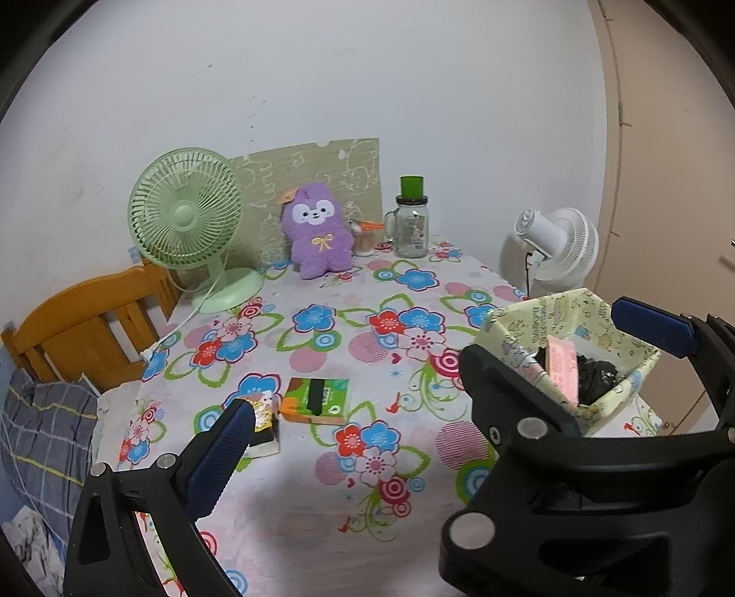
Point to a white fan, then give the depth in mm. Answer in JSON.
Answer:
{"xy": [556, 244], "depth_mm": 711}

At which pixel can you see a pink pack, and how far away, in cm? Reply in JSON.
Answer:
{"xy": [563, 368], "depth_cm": 25.1}

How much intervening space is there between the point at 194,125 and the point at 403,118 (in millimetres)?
515

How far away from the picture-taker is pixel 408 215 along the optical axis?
597 mm

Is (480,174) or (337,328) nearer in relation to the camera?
(337,328)

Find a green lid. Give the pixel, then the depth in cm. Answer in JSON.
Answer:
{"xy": [412, 188], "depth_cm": 56.6}

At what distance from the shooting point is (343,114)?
0.541 metres

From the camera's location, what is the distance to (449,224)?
79.3cm

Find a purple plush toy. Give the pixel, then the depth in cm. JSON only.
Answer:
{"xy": [319, 239], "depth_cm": 57.0}

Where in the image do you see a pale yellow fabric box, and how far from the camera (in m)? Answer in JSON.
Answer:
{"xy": [519, 322], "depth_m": 0.300}

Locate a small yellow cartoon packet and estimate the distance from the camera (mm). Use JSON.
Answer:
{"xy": [264, 413], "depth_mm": 287}

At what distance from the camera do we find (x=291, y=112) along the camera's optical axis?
19.81 inches

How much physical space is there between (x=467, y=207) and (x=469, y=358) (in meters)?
0.818

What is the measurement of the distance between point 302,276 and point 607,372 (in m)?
0.567

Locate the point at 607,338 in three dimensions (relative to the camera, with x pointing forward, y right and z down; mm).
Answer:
(284, 321, 24)

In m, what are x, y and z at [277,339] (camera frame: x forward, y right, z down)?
(0.434, -0.148, 0.029)

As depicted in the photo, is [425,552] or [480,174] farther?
[480,174]

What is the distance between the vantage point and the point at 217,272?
1.752 feet

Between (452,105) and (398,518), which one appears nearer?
(398,518)

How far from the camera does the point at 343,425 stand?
29.9cm

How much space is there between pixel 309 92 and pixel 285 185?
245 millimetres

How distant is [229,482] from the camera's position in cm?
23.7

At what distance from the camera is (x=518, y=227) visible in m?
0.755
